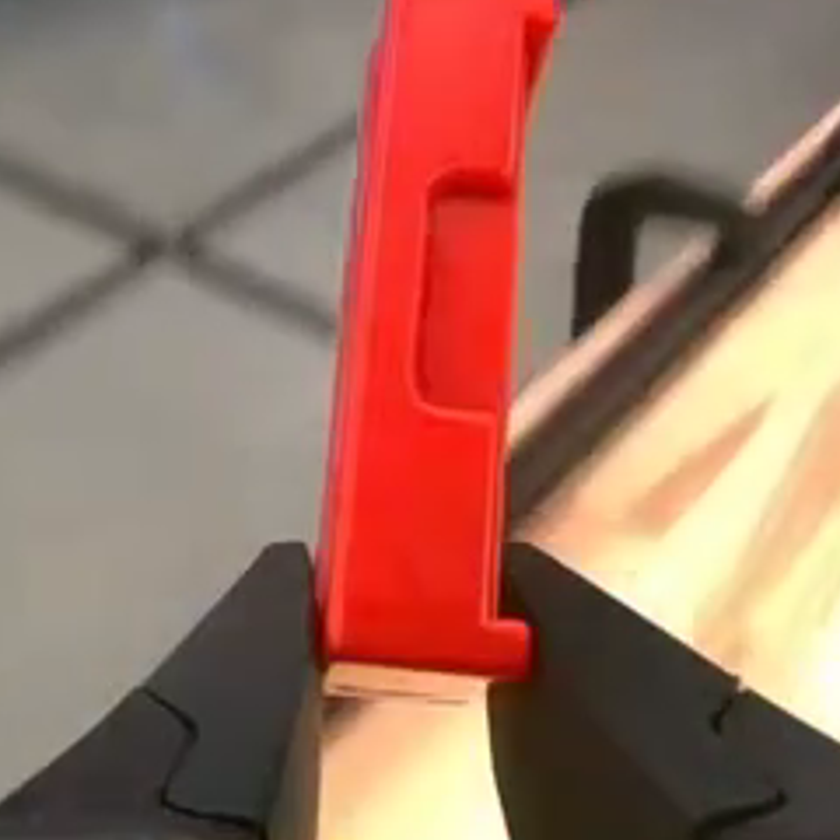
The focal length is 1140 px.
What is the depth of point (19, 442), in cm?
205.3
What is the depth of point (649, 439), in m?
0.51
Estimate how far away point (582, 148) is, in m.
2.56
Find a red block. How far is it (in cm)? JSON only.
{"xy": [421, 390], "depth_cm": 8.9}
